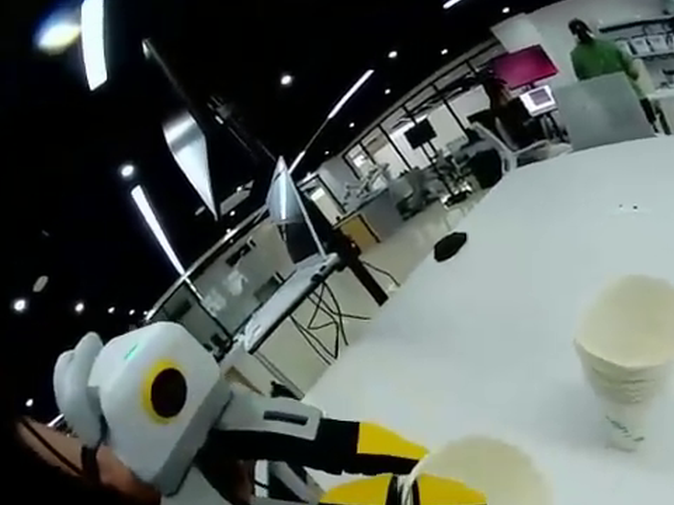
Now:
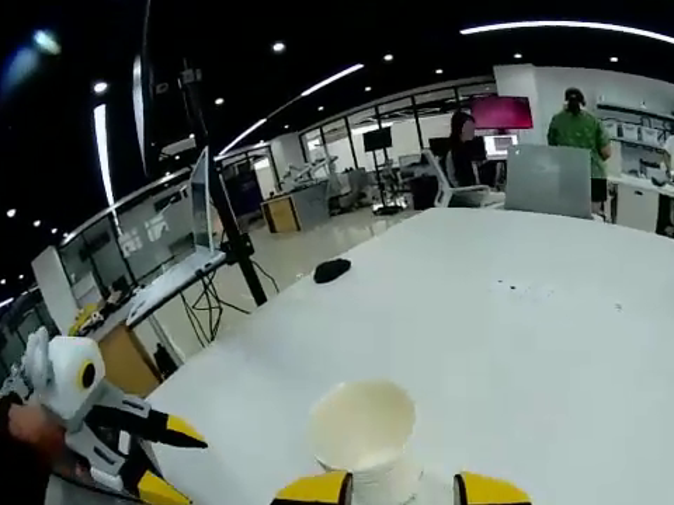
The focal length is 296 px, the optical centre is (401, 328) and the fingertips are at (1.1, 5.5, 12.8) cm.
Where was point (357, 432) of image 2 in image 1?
[633, 334]
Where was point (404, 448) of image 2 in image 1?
out of view
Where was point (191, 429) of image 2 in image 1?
[397, 440]
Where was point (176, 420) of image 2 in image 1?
[370, 428]
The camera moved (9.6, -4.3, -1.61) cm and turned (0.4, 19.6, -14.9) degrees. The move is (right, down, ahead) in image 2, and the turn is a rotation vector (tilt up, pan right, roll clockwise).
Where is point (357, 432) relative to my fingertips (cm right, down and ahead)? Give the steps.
Same point in image 1: (633, 334)
Lens distortion: too large to triangulate
Depth ≈ 20.2 cm
Right of the camera ≈ -3.1 cm
Down from the camera ≈ 7.5 cm
From the fingertips = (right, down, depth) - fingertips = (-3.1, 7.5, 20.2) - (1.1, 5.5, 12.8) = (-4.2, 2.0, 7.4) cm
Would closing now pinch that exact spot? no
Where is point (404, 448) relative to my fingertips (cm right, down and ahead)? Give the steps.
Same point in image 1: out of view, so can't triangulate
Depth ≈ 16.9 cm
Right of the camera ≈ 0.2 cm
Down from the camera ≈ 7.3 cm
From the fingertips = (right, down, depth) - fingertips = (0.2, 7.3, 16.9) - (1.1, 5.5, 12.8) = (-0.9, 1.8, 4.1) cm
Would closing now pinch that exact spot? no
